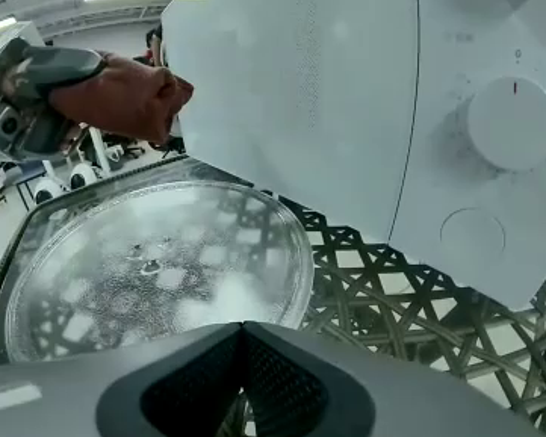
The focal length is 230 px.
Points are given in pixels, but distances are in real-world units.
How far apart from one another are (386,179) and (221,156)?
8.27 inches

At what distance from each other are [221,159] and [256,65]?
0.452ft

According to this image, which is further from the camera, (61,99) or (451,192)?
(61,99)

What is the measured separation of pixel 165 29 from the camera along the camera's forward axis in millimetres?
257

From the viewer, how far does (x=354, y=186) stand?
0.151m

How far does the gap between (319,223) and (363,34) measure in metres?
0.157

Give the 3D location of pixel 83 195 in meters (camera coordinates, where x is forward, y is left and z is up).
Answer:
(0.317, 0.327, 0.038)

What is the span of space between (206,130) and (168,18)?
0.599 ft

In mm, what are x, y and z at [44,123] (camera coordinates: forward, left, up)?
(141, 211, 89)

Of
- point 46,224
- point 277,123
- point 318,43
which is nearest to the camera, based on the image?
point 318,43

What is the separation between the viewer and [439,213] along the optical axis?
113mm

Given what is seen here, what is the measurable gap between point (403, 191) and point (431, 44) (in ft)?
0.256

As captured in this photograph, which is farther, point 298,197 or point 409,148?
point 298,197

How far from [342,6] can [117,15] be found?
5.617m

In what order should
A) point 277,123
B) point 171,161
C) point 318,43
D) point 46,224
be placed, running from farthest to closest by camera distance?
point 171,161
point 46,224
point 277,123
point 318,43

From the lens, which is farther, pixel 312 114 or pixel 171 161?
pixel 171 161

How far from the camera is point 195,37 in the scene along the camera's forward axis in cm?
21.5

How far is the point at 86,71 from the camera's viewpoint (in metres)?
0.129

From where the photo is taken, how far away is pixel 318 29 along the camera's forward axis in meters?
0.118

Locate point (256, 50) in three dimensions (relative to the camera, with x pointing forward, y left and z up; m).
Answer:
(0.163, 0.011, 0.140)

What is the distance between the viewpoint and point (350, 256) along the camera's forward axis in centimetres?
18.7

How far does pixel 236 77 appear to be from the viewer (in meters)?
0.197

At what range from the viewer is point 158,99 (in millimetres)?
145
